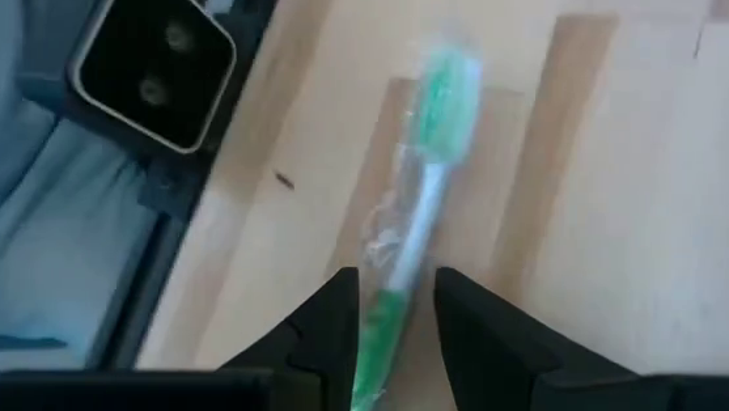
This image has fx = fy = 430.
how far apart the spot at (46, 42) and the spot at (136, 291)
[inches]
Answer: 3
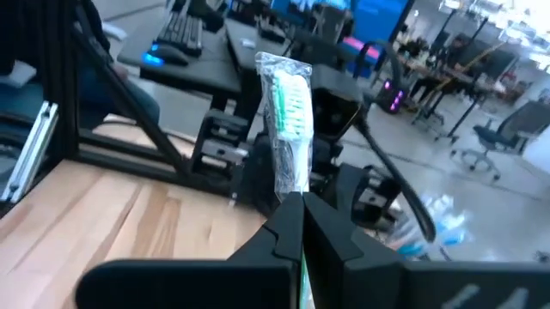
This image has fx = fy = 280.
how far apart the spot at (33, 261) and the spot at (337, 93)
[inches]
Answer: 16
